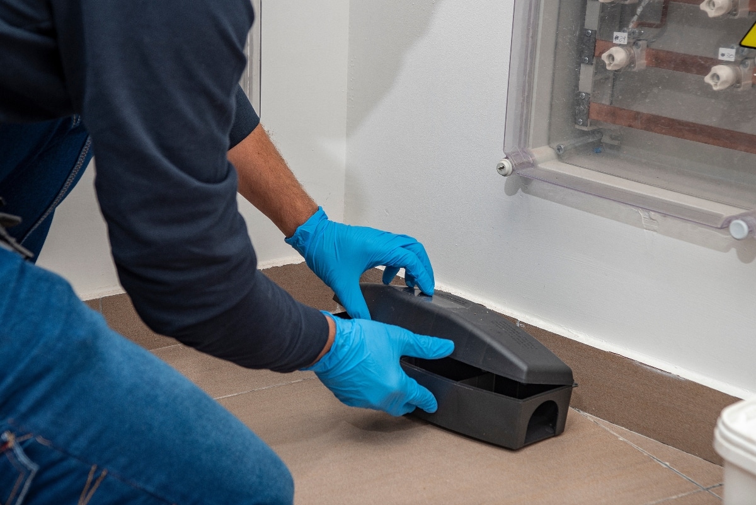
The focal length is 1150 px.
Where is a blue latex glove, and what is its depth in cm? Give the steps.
Position in the image: (358, 257)
Opposite edges: (286, 240), (432, 275)
Span in pixels = sqrt((432 - 286)^2 + (275 - 240)^2) = 150 px
Real span ≈ 16.9 cm
Distance from the camera = focal length * real span / span in pixels = 1150 * 16.9 / 150 = 129.6 cm
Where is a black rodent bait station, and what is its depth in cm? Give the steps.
Position in the image: (479, 367)
Opposite edges: (363, 284), (562, 431)
Span in pixels = sqrt((562 - 363)^2 + (431 - 284)^2) = 247 px
Real span ≈ 27.3 cm
Distance from the camera = focal length * real span / span in pixels = 1150 * 27.3 / 247 = 127.1 cm
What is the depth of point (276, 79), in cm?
154.0
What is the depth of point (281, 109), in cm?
155.7
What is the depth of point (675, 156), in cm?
122.7
